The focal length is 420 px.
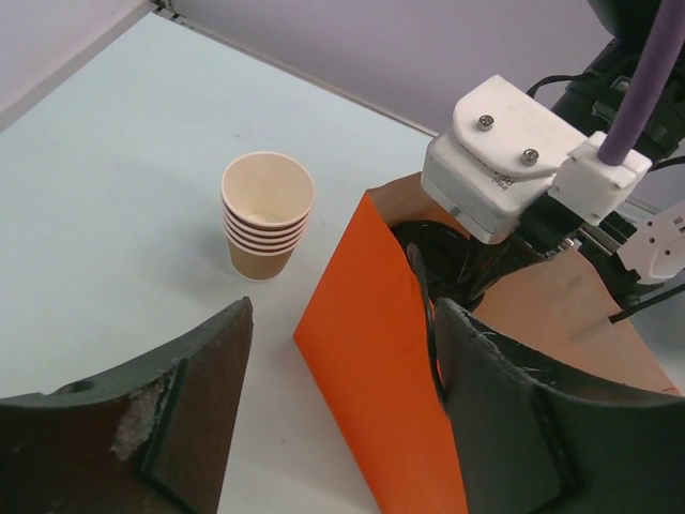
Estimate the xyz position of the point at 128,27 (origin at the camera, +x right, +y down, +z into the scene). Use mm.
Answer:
(-345, -370, 657)

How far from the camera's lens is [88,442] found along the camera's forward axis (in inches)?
2.19

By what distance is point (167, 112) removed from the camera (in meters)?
0.58

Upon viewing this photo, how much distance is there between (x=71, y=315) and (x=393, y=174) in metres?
0.46

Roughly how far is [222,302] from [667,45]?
44.4 centimetres

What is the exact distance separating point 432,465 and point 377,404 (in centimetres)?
6.4

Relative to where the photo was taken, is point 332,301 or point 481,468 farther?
point 332,301

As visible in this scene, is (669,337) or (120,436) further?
(669,337)

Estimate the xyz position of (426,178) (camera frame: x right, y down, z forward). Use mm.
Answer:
(32, -32, 165)

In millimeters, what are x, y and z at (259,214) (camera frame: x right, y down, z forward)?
(-99, -52, 476)

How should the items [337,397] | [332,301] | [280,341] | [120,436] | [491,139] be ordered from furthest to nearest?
[280,341] → [337,397] → [332,301] → [491,139] → [120,436]

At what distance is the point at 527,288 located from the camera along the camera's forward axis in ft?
1.04

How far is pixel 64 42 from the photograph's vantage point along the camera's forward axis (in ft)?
1.88

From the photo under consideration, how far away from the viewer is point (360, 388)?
35.3 centimetres

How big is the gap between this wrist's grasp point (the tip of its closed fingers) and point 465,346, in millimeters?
52

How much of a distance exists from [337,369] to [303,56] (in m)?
0.59

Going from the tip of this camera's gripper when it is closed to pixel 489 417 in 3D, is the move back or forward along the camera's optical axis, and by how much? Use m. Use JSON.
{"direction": "back", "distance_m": 0.057}

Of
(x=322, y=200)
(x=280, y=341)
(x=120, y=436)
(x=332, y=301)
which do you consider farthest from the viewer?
(x=322, y=200)

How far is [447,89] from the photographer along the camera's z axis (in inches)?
28.19

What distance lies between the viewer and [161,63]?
628 millimetres

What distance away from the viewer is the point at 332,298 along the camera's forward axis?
1.135ft

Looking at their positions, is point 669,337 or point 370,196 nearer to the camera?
point 370,196

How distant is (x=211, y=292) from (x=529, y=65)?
58.2 centimetres

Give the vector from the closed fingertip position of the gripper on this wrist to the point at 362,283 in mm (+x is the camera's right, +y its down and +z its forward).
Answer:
(13, -2, 143)

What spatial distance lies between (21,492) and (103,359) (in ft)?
1.38

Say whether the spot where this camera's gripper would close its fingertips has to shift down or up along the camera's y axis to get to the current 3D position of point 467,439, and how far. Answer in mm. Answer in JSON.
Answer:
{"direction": "down", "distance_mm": 29}

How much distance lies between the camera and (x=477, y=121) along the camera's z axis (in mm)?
148
